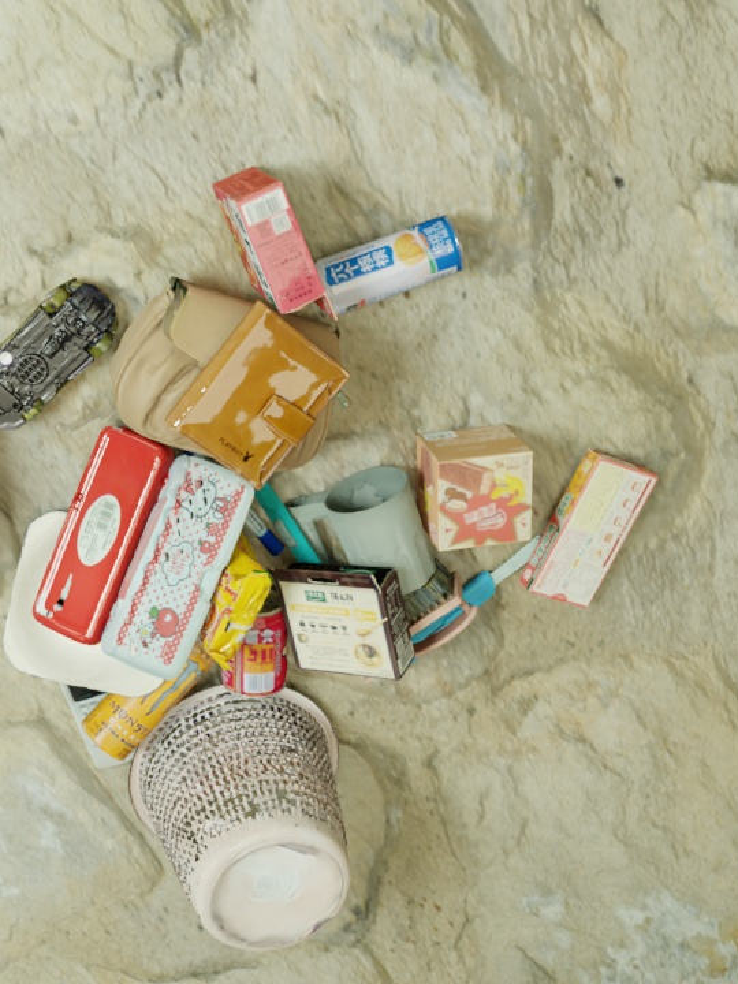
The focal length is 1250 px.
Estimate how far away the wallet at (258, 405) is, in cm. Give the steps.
Endpoints: (307, 335), (213, 459)
Physical size: about 13.2 cm
Apparent size = sqrt((307 - 213)^2 + (459 - 335)^2) = 156 px
Distance from the camera = focal length * physical size / apparent size = 1250 * 13.2 / 156 = 105.8 cm
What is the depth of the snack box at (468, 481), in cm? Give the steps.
Endpoints: (474, 427), (474, 548)
Physical size: about 11.6 cm
Apparent size = 548 - 427 = 121 px
Distance from the camera = focal length * physical size / apparent size = 1250 * 11.6 / 121 = 119.8 cm
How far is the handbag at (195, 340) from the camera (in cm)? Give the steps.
Endpoints: (117, 346), (329, 410)
Physical size: about 19.8 cm
Apparent size = sqrt((329 - 117)^2 + (410 - 346)^2) = 221 px
Distance from the camera = focal length * physical size / apparent size = 1250 * 19.8 / 221 = 112.0 cm
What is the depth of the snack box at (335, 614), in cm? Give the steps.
Endpoints: (287, 621), (409, 621)
Physical size: about 11.6 cm
Apparent size = 409 - 287 = 122 px
Distance from the camera = focal length * physical size / apparent size = 1250 * 11.6 / 122 = 118.9 cm
